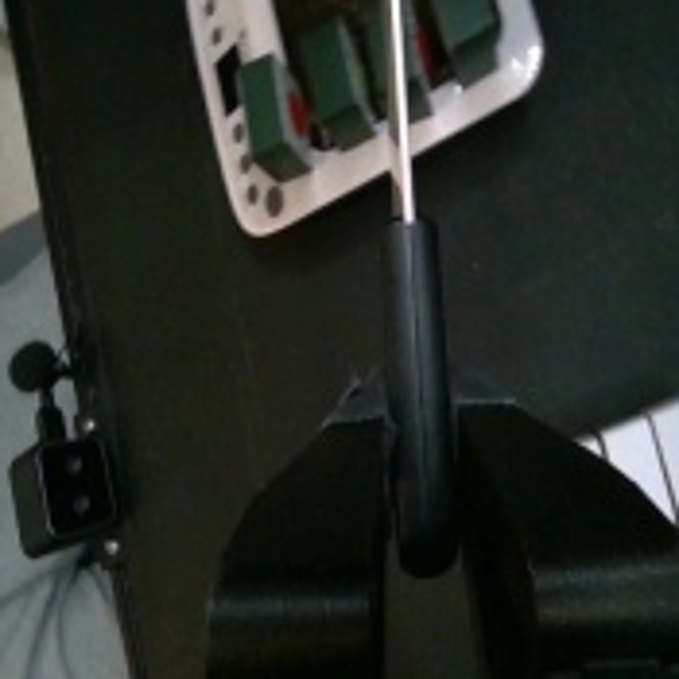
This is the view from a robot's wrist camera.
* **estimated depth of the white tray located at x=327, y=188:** 0.324 meters
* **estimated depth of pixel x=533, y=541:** 0.076 meters
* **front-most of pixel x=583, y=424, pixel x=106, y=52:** pixel x=583, y=424
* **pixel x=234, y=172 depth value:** 0.353 meters
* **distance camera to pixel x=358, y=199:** 0.350 meters
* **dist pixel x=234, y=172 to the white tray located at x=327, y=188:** 0.062 meters
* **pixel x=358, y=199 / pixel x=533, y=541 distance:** 0.285 meters
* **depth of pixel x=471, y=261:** 0.327 meters
